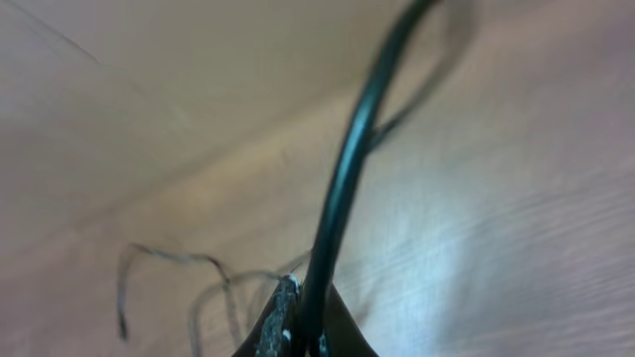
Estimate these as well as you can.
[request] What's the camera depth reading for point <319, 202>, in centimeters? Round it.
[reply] approximately 47 cm
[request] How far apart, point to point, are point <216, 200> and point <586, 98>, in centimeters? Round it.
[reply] approximately 53 cm
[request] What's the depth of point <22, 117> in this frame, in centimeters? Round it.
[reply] approximately 40 cm
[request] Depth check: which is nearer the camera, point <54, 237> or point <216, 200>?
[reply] point <216, 200>
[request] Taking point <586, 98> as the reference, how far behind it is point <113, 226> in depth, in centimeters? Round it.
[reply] approximately 24 cm
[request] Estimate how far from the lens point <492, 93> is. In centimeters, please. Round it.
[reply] approximately 43 cm
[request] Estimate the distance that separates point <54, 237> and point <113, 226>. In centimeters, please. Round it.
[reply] approximately 17 cm
